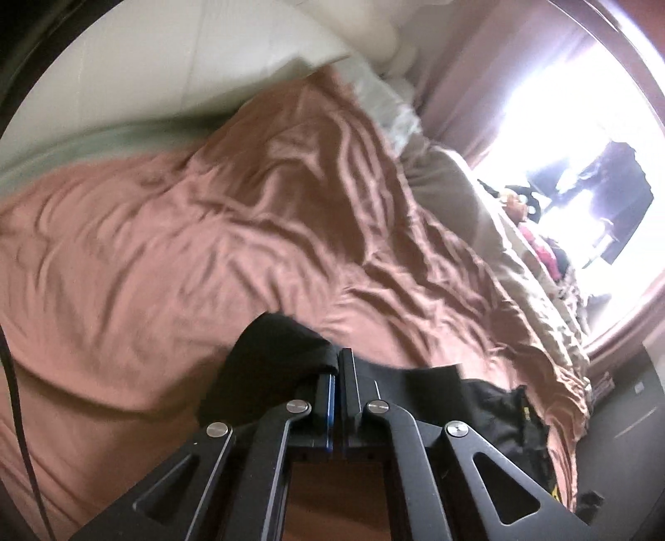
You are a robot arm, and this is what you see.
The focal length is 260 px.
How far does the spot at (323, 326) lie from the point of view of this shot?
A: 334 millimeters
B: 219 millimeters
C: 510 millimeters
A
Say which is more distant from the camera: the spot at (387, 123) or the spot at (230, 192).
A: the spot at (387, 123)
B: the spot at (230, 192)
A
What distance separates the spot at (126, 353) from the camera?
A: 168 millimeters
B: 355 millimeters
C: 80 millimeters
A
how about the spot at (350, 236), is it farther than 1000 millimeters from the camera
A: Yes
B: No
B
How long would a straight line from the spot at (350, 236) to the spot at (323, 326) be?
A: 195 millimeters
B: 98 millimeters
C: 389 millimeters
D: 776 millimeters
A
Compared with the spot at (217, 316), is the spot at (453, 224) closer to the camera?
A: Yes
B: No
B
